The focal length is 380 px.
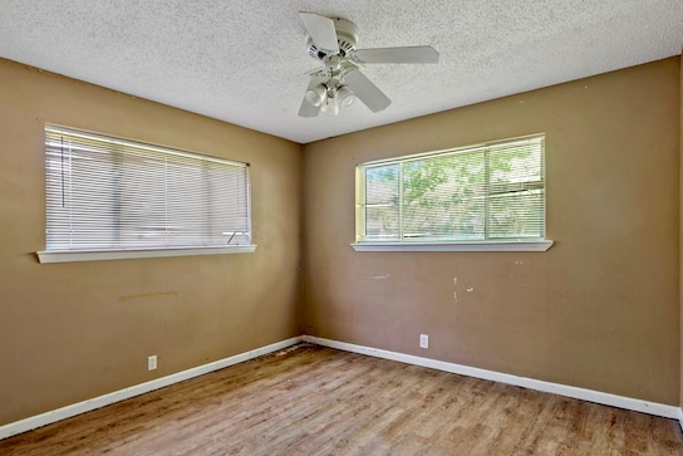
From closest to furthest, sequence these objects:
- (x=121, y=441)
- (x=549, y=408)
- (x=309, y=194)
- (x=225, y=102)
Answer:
(x=121, y=441)
(x=549, y=408)
(x=225, y=102)
(x=309, y=194)

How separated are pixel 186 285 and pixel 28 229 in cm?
125

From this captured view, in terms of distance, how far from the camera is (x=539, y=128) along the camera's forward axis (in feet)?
10.4

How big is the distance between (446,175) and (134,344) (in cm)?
308

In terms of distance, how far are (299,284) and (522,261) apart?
2.50 metres

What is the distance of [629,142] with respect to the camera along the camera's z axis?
2.80 m

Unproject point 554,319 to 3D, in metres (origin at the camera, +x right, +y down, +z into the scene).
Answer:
(1.67, 0.72, 3.04)

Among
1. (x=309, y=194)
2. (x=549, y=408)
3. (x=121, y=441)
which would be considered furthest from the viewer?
(x=309, y=194)

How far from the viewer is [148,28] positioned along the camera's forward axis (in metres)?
2.14

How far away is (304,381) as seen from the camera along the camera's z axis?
333 cm

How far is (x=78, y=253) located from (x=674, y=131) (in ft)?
13.6

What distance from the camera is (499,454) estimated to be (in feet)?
7.18

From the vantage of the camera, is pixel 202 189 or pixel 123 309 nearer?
pixel 123 309

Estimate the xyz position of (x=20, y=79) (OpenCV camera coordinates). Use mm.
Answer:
(-2101, -966, 2478)

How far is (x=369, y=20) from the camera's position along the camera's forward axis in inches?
83.2

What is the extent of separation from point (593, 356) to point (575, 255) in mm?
752

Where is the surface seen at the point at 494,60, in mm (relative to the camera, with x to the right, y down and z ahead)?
(1011, -1106, 2645)

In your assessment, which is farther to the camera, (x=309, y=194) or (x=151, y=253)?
(x=309, y=194)

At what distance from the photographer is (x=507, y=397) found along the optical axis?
2967mm

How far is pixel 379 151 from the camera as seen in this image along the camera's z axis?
406cm

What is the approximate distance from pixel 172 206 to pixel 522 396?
10.8ft

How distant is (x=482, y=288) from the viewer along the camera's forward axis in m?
3.38

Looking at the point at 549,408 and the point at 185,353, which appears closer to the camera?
the point at 549,408
